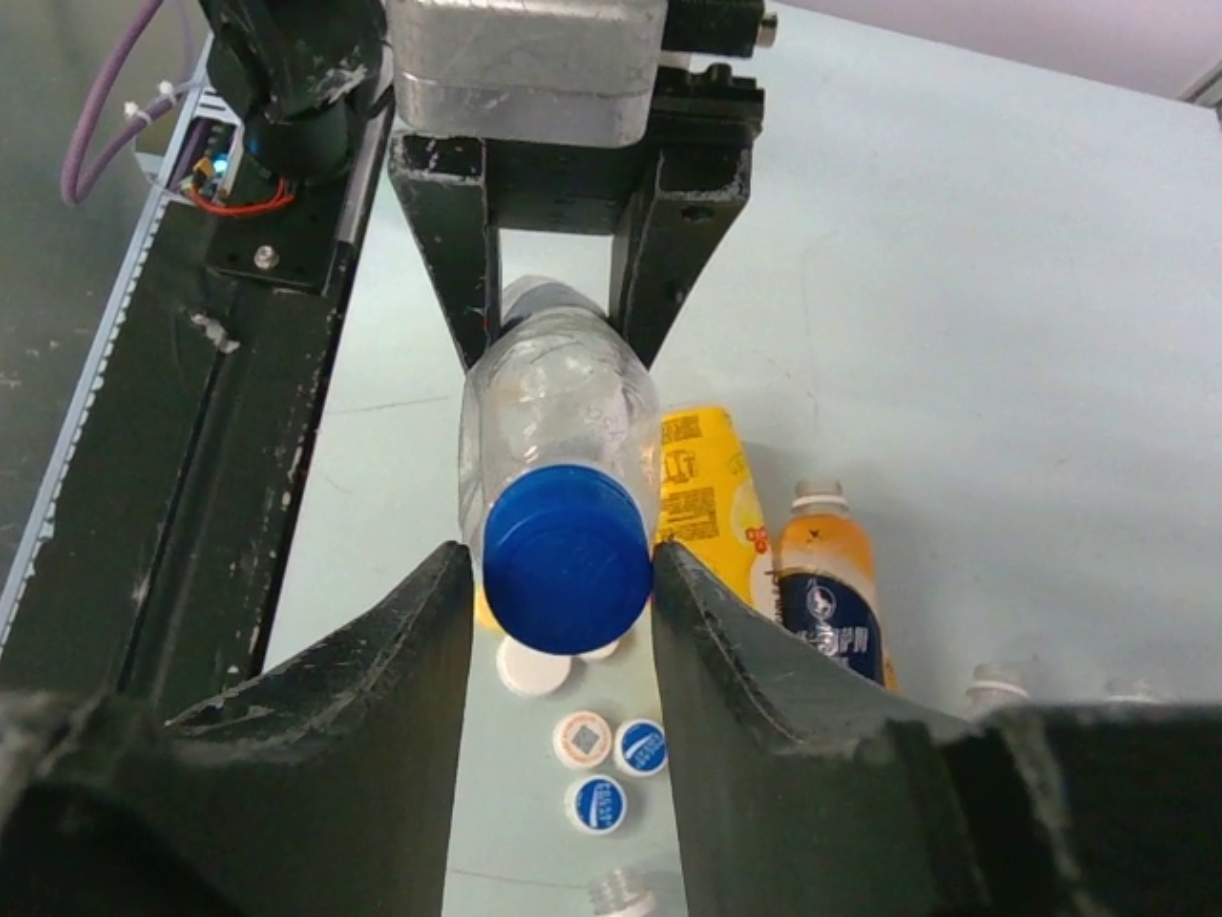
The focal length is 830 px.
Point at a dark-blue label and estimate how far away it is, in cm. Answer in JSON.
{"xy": [827, 616], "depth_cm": 43.1}
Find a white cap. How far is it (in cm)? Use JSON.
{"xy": [518, 669], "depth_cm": 44.1}
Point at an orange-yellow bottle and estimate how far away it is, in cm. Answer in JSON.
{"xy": [821, 553], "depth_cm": 44.5}
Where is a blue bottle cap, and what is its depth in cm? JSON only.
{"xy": [564, 533], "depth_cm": 13.9}
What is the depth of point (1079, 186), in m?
0.668
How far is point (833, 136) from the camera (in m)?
0.638
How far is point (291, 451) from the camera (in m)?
0.470
